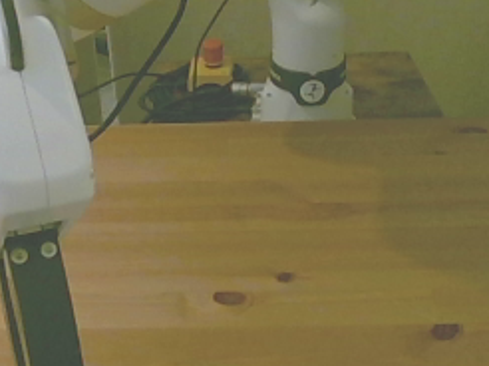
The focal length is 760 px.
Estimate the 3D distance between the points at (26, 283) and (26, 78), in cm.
9.1
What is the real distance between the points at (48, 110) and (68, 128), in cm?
0.9
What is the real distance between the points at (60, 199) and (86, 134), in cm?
2.3
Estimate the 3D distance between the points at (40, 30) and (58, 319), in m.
0.116
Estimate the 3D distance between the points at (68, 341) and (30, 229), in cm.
4.7
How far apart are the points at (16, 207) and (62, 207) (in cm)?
1.9
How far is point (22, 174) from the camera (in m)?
0.241
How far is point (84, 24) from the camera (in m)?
0.428
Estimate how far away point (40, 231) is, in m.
0.307
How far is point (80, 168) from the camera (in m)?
0.247
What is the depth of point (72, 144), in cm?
24.8
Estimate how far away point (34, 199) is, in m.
0.245
